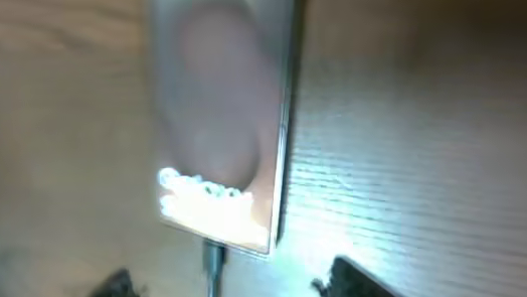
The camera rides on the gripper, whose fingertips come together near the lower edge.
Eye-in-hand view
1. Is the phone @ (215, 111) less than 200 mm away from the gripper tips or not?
yes
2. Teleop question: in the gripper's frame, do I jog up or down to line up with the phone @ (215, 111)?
up
